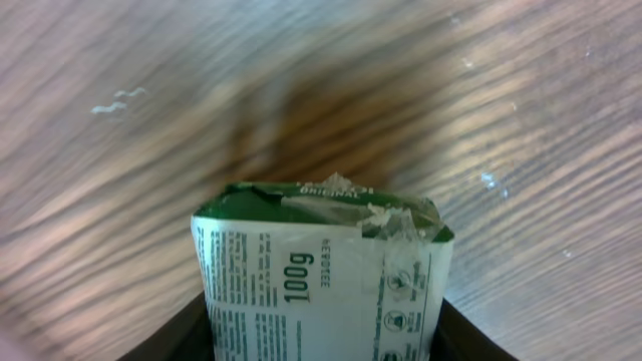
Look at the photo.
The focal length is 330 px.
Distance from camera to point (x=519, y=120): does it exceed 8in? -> No
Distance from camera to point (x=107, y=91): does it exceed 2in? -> Yes
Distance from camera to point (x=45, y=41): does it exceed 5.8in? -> No
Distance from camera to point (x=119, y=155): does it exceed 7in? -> No
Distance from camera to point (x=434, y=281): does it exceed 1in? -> Yes
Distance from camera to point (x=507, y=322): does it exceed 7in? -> No
